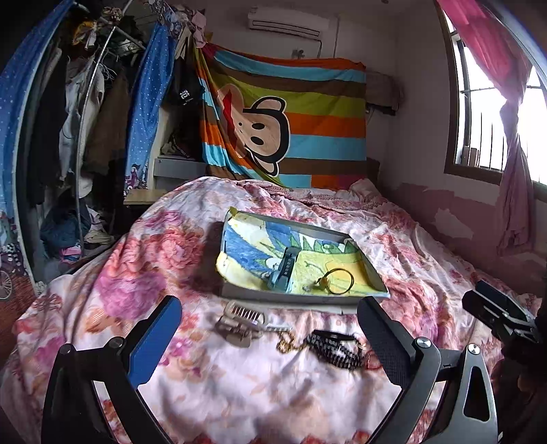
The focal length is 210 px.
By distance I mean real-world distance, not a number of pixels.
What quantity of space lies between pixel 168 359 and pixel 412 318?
43.3cm

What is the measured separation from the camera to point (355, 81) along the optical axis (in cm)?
157.7

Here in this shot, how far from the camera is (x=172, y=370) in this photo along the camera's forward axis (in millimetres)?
173

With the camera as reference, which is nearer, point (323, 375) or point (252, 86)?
point (323, 375)

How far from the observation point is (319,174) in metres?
1.766

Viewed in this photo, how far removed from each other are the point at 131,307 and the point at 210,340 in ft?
0.411

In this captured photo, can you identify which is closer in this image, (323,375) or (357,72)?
(323,375)

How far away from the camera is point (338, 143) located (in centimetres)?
171.0

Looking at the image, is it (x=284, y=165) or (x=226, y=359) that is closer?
(x=226, y=359)

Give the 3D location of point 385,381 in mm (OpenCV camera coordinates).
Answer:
(146, 199, 182)

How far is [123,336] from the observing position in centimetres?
17.2

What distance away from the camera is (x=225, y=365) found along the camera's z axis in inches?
7.87

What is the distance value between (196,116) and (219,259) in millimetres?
1311

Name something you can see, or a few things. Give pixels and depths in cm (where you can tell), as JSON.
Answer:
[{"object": "floral bedspread", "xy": [211, 393], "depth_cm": 16.1}, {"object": "shallow grey box", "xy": [371, 277], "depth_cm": 46.0}, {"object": "yellow bead", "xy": [324, 282], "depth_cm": 39.1}, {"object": "black beaded bracelet", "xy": [333, 349]}, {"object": "gold chain", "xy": [287, 344]}, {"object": "striped monkey blanket", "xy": [283, 119], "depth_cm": 159.4}]

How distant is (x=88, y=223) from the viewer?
0.790 metres

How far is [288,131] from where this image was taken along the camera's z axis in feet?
5.372

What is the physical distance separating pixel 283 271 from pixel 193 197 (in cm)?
44.5

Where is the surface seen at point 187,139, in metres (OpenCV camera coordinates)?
(-0.610, -0.599, 1.343)
